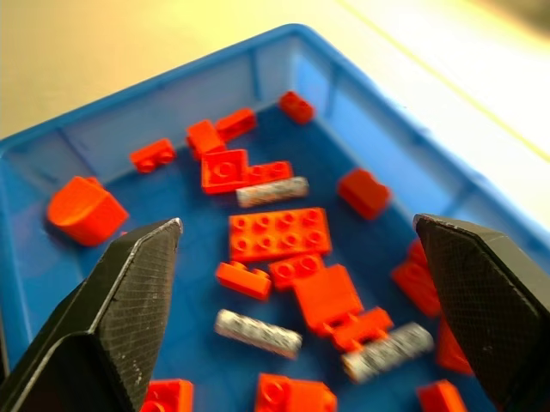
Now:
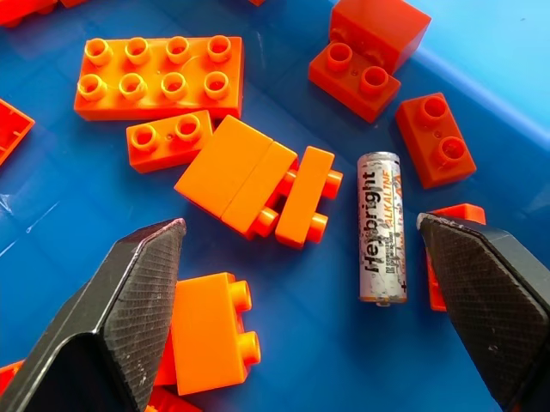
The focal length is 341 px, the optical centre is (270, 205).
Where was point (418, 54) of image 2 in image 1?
hidden
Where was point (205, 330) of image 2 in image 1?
out of view
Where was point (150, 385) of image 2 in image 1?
on the gripper
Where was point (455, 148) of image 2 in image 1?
hidden
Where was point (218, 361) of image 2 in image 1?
out of view
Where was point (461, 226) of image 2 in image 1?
on the gripper
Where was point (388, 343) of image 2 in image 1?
out of view
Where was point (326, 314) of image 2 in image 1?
out of view
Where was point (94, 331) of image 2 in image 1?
on the gripper
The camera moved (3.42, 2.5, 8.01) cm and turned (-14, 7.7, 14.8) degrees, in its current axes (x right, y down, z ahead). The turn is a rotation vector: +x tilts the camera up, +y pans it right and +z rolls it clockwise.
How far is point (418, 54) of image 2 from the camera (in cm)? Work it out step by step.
In image 1: hidden, so can't triangulate
Depth by eye ≈ 13.7 cm
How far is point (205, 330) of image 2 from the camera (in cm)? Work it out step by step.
In image 1: out of view, so can't triangulate
Depth by eye ≈ 9.6 cm
